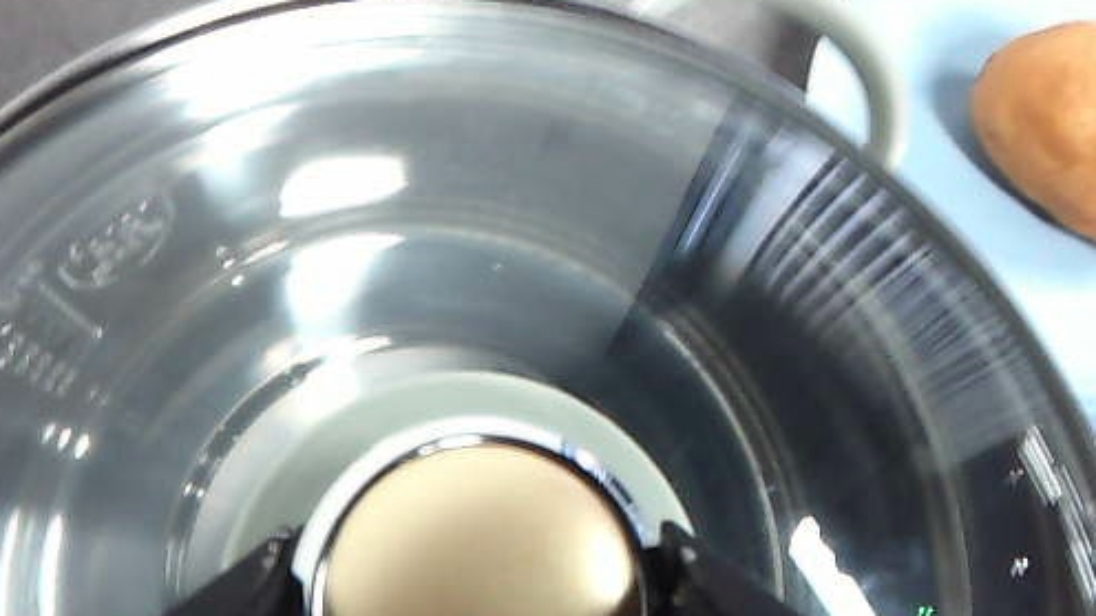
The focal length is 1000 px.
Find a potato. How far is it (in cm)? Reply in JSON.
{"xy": [1072, 96], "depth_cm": 31.4}
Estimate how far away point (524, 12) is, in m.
0.179
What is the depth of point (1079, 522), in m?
0.172
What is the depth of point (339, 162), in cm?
18.6
